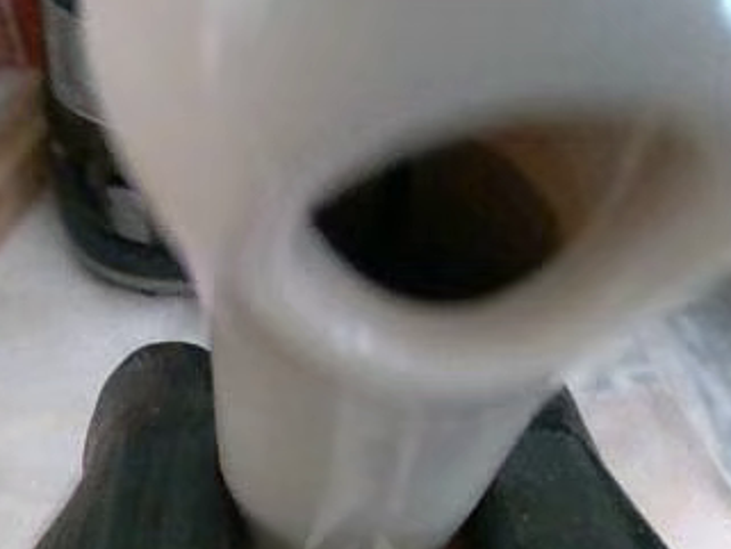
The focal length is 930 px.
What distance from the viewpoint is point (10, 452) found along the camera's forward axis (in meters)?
0.92

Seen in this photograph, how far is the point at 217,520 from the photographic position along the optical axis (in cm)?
6.5

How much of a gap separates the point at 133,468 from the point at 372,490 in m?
0.02

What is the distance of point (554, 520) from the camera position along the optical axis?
0.216 feet

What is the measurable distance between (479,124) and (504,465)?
0.03 metres

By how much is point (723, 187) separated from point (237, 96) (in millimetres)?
29

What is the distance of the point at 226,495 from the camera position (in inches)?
2.66

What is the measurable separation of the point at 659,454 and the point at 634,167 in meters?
0.95

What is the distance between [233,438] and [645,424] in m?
0.97

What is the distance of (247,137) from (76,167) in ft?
3.32

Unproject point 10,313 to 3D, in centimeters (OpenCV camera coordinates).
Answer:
(-41.9, 4.5, 104.9)

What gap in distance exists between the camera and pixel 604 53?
0.05 m

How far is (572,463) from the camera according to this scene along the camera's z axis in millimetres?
72

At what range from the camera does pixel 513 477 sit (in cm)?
7.0

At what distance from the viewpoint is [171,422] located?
71mm

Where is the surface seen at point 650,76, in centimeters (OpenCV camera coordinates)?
(1.6, -1.1, 5.5)

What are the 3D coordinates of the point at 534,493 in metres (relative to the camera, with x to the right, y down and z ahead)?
(0.012, 0.016, 0.068)

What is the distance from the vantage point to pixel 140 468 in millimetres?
67
